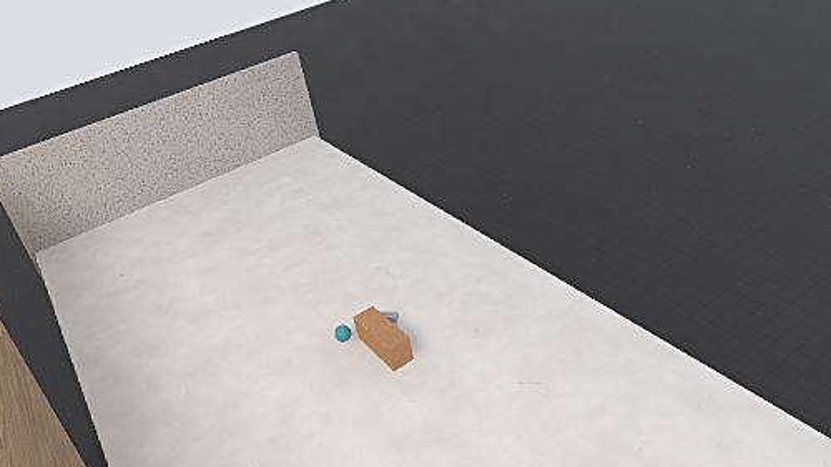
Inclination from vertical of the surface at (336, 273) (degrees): 90°
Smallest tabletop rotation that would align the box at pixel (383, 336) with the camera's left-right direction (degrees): 55°
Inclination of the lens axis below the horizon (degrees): 33°
